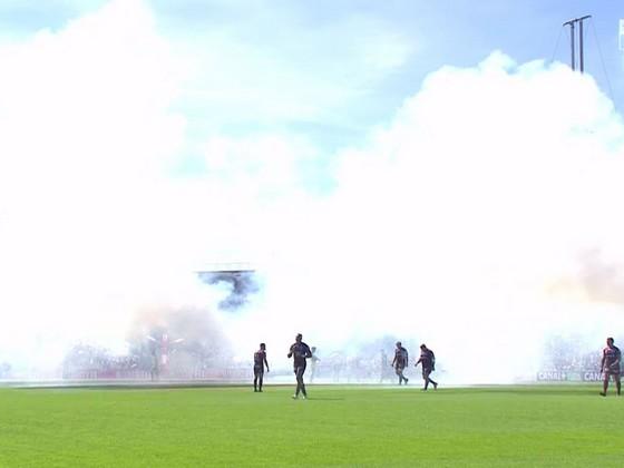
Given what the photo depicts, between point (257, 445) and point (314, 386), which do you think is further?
point (314, 386)

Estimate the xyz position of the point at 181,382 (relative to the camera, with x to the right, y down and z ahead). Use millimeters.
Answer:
(-6174, 7016, 52015)

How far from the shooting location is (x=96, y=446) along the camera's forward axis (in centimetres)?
1689

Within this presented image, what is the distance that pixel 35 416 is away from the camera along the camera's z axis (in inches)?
945

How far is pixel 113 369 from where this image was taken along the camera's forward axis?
67330 millimetres

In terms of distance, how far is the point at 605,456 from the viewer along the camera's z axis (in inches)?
596

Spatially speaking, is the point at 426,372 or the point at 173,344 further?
the point at 173,344

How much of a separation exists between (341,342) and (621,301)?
61.6 ft

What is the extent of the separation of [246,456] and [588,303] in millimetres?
36634

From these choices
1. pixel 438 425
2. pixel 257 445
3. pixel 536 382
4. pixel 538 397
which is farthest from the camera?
pixel 536 382

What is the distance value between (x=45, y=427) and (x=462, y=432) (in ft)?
25.6

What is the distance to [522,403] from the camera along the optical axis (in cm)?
2701

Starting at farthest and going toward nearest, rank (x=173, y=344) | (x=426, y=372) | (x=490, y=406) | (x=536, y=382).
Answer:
1. (x=173, y=344)
2. (x=536, y=382)
3. (x=426, y=372)
4. (x=490, y=406)

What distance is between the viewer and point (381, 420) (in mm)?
21696

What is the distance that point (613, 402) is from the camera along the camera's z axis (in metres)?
28.0

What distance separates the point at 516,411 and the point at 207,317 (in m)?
40.9

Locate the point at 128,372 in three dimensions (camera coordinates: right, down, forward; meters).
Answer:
(-11.17, 8.45, 67.11)

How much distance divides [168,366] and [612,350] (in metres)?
35.4

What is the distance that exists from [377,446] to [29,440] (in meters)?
5.70

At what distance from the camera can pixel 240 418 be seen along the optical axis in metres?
22.8

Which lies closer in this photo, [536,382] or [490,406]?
[490,406]

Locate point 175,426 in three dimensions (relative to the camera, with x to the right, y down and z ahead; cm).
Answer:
(-255, 360, 2063)

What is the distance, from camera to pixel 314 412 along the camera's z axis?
2453cm
